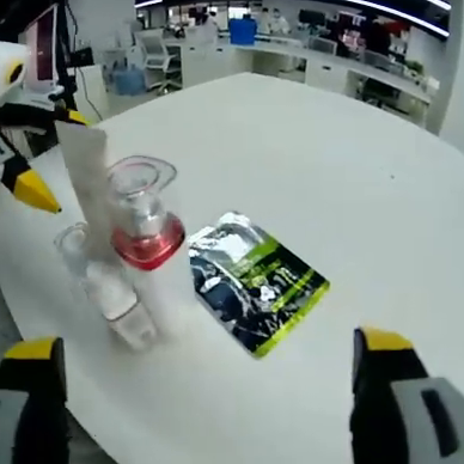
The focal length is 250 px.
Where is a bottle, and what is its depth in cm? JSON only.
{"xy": [150, 243], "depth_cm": 13.3}
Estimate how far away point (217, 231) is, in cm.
31.3
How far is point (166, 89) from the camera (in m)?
3.112
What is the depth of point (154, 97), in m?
2.918
